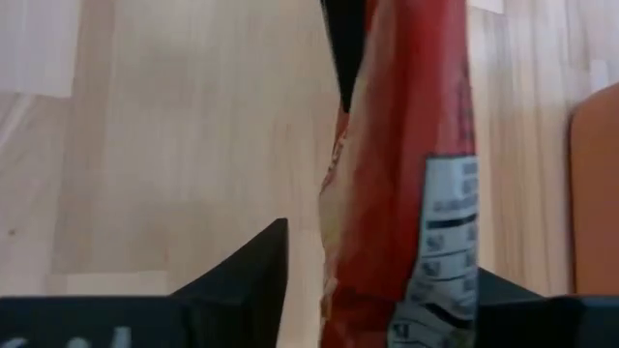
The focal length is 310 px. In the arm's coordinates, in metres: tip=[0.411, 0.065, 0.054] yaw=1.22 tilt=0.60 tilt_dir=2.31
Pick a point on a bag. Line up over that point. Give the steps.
Bag: pixel (406, 193)
Spot straight below the gripper: (337, 228)
Offset right in the picture ≈ -0.012 m (measured in the arm's xy plane; from this camera angle, the point appears right of the landing spot)
Offset up in the picture ≈ 0.006 m
Picture right, in the arm's axes = (cos(yaw), sin(yaw)) = (cos(1.22), sin(1.22)) = (0.344, 0.939)
Picture up, in the arm's axes = (-sin(yaw), cos(yaw)) = (-0.939, 0.344)
Move = offset right · picture right + offset up · picture up = -0.012 · (0.344, 0.939) + 0.006 · (-0.939, 0.344) = (-0.010, -0.009) m
Target = tip + move = (0.411, 0.065) + (-0.010, -0.009) = (0.401, 0.056) m
Distance to move = √((-0.010)² + (-0.009)²) = 0.013 m
Lined up already (within 0.02 m)? 0.013 < 0.02, so yes
